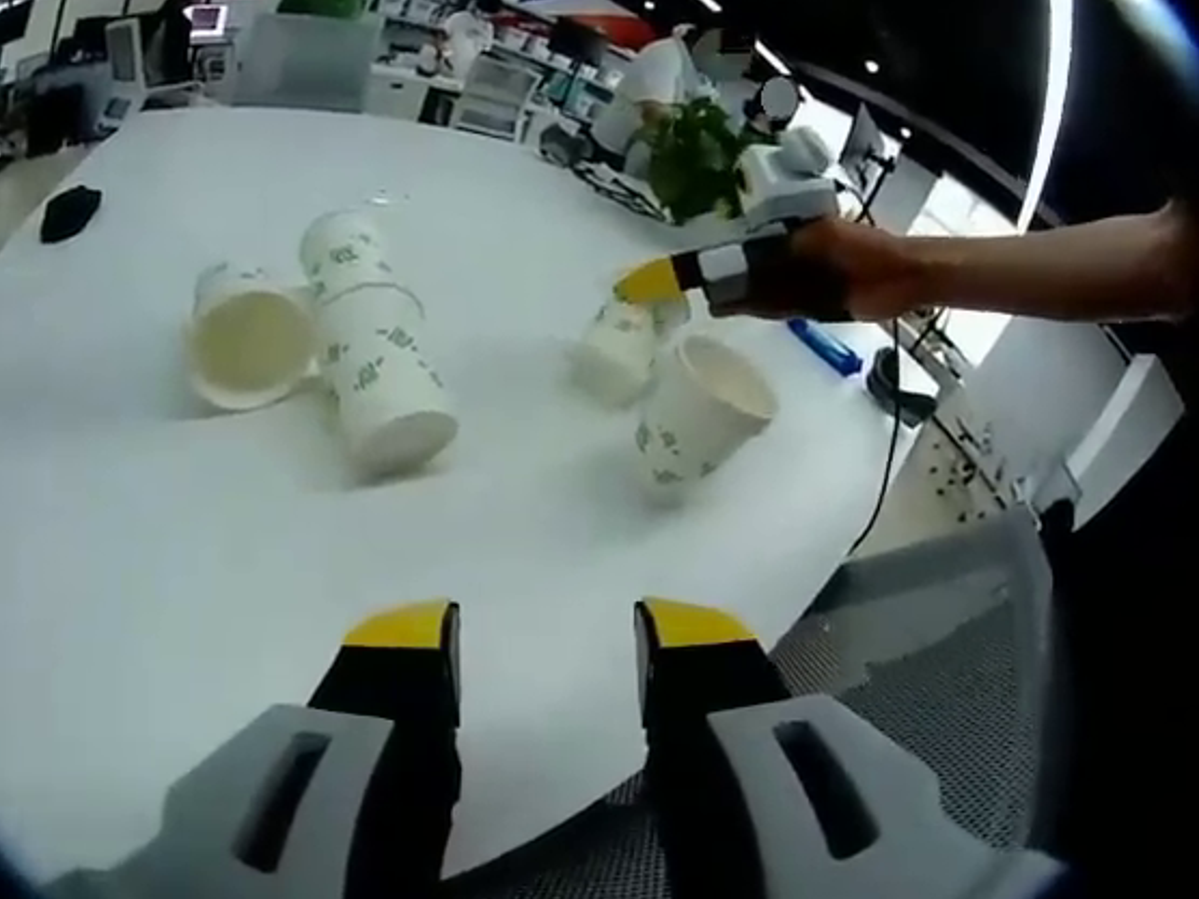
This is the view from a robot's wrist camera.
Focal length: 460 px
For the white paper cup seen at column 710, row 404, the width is 6.5 cm.
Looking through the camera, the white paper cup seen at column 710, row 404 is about 23.6 cm away.
